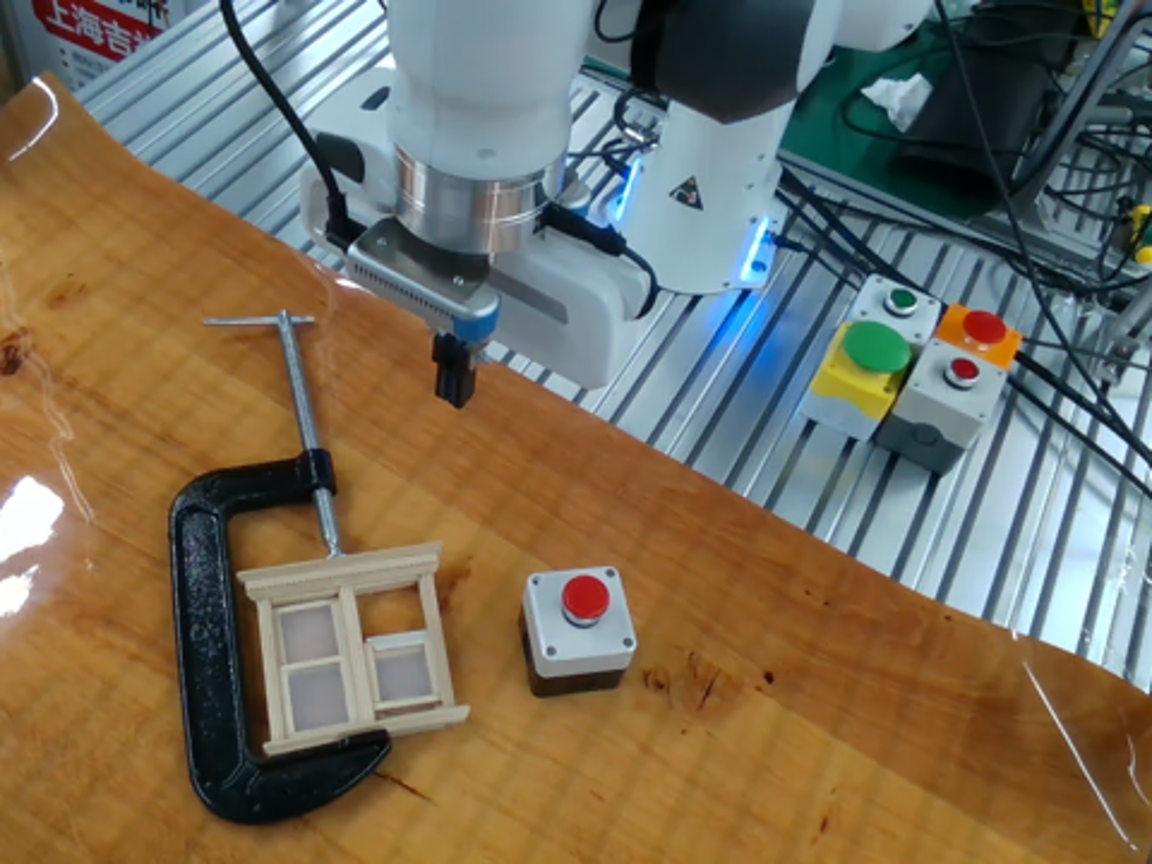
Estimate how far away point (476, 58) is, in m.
0.44
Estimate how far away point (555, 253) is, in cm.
54.3
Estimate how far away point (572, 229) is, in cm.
53.0
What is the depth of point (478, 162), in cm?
48.2
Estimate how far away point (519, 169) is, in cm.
49.0
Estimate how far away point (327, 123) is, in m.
0.53
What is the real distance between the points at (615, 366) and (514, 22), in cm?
20.1
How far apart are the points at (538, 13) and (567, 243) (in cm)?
12.8
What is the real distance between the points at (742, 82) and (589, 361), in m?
0.16
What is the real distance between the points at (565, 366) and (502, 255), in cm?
7.0
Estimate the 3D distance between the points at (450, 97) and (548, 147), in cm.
5.7
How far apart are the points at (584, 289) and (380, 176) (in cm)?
11.3
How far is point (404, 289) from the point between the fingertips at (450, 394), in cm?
10.0
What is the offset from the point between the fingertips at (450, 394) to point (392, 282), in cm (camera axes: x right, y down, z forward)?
-2.7, -6.1, -7.8
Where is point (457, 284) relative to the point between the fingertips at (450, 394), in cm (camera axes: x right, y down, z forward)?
1.1, -5.5, -10.7
